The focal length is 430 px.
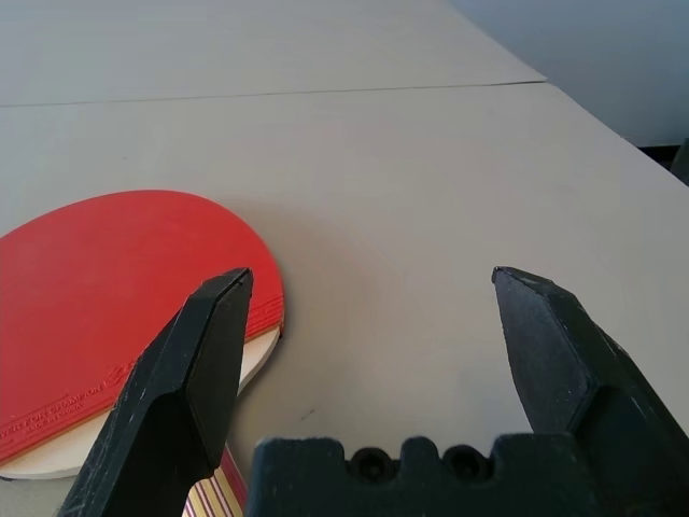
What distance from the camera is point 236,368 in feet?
0.339

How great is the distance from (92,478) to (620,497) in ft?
0.285

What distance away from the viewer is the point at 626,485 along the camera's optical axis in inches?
2.89

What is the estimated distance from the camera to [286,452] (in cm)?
6.2

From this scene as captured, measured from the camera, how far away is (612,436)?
77mm

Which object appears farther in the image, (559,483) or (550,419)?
(550,419)

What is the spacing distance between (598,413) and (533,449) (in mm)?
25

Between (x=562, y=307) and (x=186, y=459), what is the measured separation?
84mm

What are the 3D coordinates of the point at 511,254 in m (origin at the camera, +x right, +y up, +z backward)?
(0.085, 0.002, -0.208)

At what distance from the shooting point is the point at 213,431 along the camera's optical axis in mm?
87

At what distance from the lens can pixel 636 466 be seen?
0.072 m

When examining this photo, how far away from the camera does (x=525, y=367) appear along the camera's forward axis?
0.103 metres

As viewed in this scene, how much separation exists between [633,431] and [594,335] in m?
0.020

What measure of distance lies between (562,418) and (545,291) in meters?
0.029

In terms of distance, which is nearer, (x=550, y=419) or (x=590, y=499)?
(x=590, y=499)

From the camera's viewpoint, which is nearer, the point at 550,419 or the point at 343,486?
the point at 343,486

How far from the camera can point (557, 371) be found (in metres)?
0.089

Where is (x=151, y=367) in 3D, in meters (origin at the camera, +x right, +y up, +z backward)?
(-0.035, -0.020, -0.078)

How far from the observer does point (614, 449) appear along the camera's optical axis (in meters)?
0.076

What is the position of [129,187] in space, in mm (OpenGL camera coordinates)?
(-128, 43, -255)
